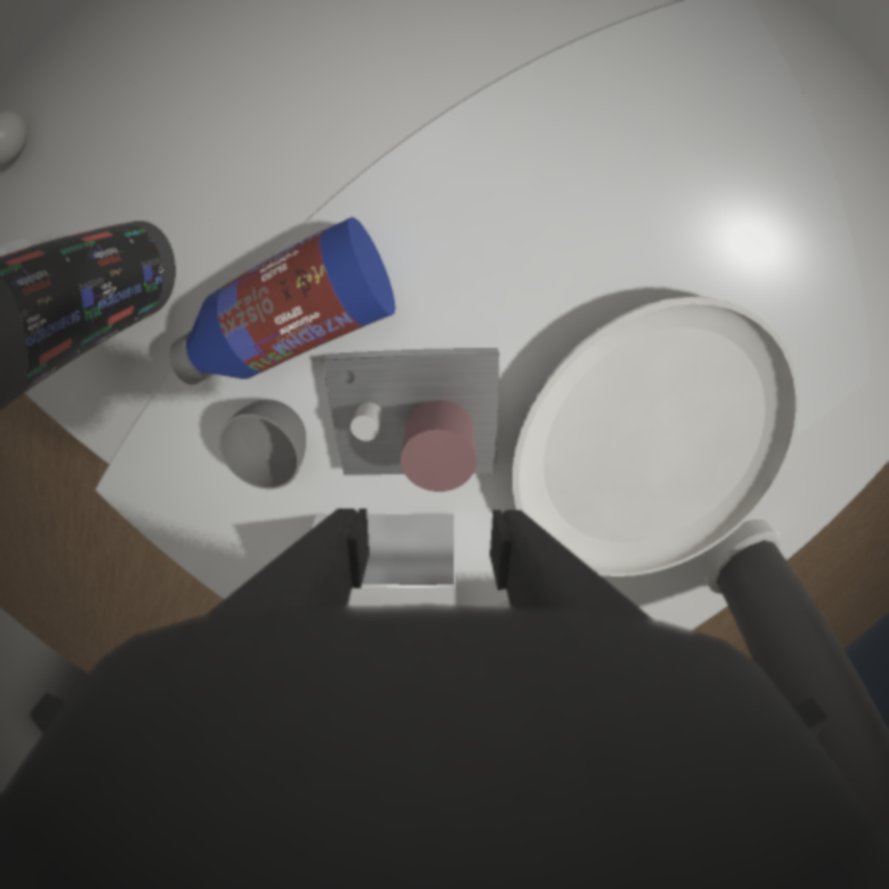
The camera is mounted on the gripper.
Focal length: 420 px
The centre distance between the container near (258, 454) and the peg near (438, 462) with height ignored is 12 centimetres.
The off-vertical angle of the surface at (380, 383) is 90 deg.
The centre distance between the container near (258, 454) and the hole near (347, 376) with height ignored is 7 centimetres.
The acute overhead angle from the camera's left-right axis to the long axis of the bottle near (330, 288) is 21 deg.
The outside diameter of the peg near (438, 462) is 4 centimetres.
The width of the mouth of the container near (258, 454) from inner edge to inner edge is 5 centimetres.
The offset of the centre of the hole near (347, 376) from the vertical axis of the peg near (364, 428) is 3 centimetres.
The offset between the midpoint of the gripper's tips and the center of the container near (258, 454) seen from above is 13 centimetres.
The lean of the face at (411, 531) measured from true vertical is 0 deg.
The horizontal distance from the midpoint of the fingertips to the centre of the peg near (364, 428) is 6 centimetres.
